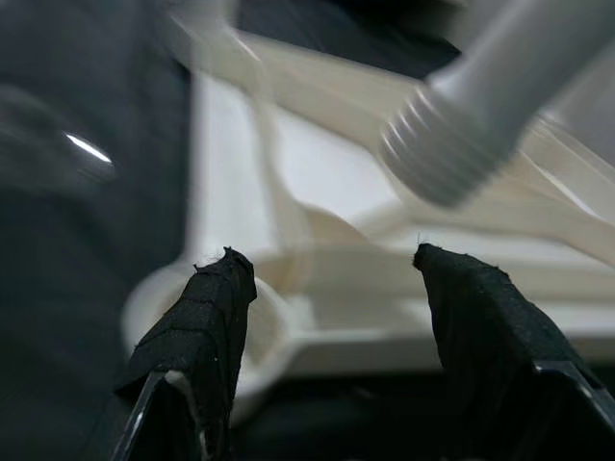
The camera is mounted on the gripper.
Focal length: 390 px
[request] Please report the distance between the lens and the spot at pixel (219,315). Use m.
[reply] 0.074
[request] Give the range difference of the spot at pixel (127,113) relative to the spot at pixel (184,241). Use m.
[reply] 0.067
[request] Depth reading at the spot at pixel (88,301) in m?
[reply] 0.166
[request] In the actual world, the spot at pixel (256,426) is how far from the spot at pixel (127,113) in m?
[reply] 0.225
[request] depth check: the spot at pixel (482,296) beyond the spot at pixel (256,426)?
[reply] no
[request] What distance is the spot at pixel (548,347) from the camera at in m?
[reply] 0.061
